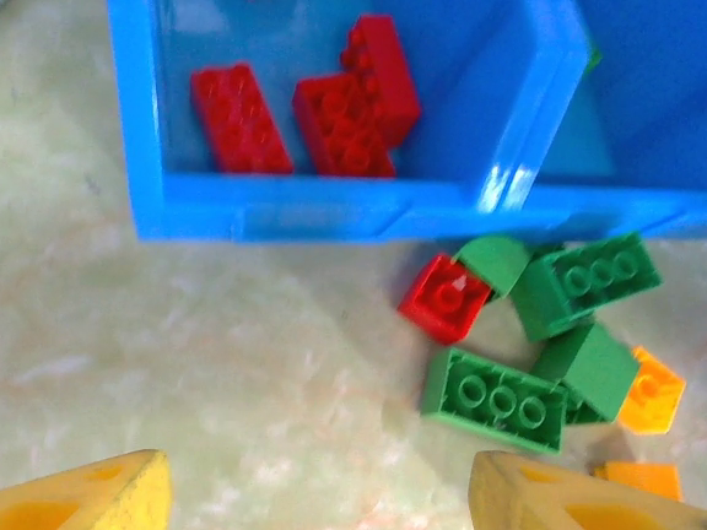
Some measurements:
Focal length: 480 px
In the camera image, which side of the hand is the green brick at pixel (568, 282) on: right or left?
Right.
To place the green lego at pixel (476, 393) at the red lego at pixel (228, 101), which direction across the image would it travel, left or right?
Left.
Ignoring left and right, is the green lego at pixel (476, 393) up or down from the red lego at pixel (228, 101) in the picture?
Down.
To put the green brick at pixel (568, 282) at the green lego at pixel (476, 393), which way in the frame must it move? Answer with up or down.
Down.
